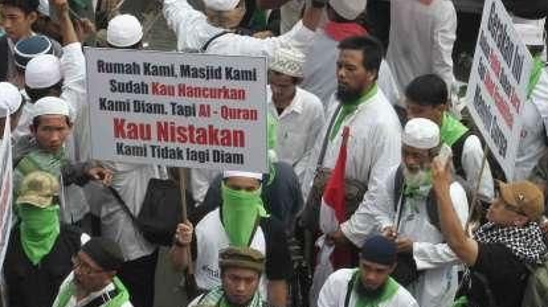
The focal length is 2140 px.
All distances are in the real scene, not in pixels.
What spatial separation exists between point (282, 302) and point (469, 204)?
111 cm

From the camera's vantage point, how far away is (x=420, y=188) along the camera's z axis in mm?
10772

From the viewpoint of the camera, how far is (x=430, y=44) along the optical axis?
519 inches

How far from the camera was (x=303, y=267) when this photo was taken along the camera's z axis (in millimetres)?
11909

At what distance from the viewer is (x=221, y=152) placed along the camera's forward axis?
34.1ft

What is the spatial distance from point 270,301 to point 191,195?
1.66 meters

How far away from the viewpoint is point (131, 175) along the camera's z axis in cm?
1144

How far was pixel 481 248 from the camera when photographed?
33.8 ft

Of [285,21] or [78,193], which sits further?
[285,21]

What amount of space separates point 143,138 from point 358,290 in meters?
1.31

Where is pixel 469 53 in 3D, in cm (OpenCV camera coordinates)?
(145, -74, 1598)

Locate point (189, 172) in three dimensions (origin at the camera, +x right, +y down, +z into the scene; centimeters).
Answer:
(-50, 11, 1262)

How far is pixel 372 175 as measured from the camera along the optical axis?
1133cm

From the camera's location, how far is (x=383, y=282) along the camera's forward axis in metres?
10.2

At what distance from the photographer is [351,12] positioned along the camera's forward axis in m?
12.9

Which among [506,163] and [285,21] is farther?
[285,21]

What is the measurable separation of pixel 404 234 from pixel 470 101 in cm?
75

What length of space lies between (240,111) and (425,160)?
1.03 m

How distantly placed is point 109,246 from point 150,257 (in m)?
1.63

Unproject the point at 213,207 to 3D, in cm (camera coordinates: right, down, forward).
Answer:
(-31, 28, 1101)

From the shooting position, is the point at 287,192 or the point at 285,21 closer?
the point at 287,192
